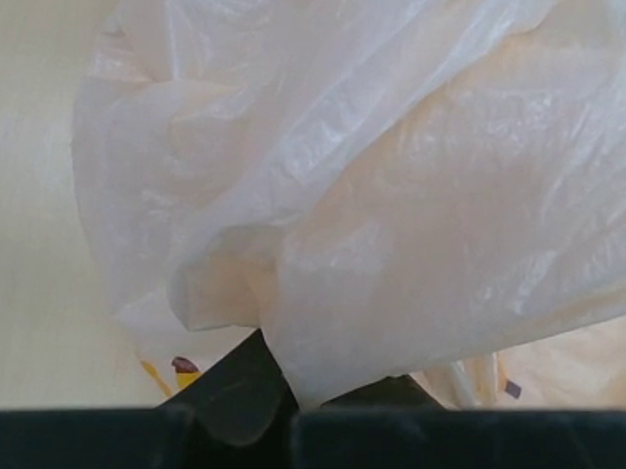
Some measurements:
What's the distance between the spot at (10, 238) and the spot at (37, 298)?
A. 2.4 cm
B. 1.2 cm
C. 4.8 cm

A

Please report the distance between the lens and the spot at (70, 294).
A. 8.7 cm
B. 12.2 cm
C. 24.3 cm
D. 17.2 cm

C

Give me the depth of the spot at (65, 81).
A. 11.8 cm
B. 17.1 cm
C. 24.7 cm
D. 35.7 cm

C

